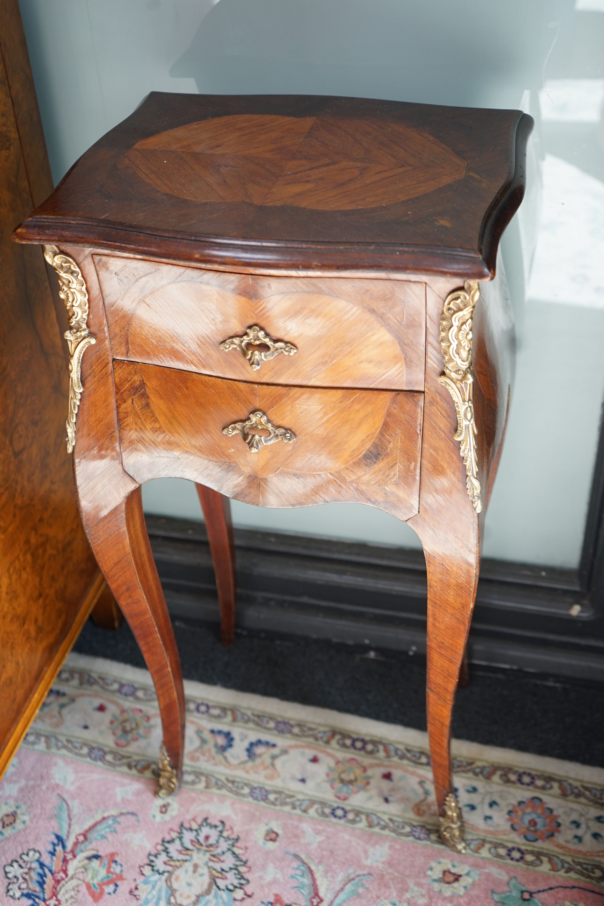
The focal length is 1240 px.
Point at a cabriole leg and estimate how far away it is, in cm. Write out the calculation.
Pixel: (143, 619)
Edges: (81, 488), (176, 787)
Apparent size = sqrt((176 - 81)^2 + (787 - 488)^2) = 314 px
Actual size ≈ 32.8 cm
Depth = focal length * actual size / apparent size = 1240 * 32.8 / 314 = 129.5 cm
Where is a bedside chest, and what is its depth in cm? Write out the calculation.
Pixel: (292, 338)
Edges: (275, 99), (449, 843)
Apparent size = sqrt((449 - 275)^2 + (843 - 99)^2) = 764 px
Actual size ≈ 67.7 cm
Depth = focal length * actual size / apparent size = 1240 * 67.7 / 764 = 109.9 cm
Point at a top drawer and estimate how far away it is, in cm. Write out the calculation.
Pixel: (282, 312)
Edges: (105, 306), (423, 344)
Apparent size = sqrt((423 - 105)^2 + (344 - 306)^2) = 320 px
Actual size ≈ 27.4 cm
Depth = focal length * actual size / apparent size = 1240 * 27.4 / 320 = 106.2 cm
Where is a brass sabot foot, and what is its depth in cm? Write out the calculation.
Pixel: (452, 824)
Edges: (449, 793), (455, 852)
Apparent size = sqrt((455 - 449)^2 + (852 - 793)^2) = 59 px
Actual size ≈ 6.6 cm
Depth = focal length * actual size / apparent size = 1240 * 6.6 / 59 = 138.7 cm
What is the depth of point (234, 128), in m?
1.194
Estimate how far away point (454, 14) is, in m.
1.275
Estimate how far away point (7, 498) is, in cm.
134.3
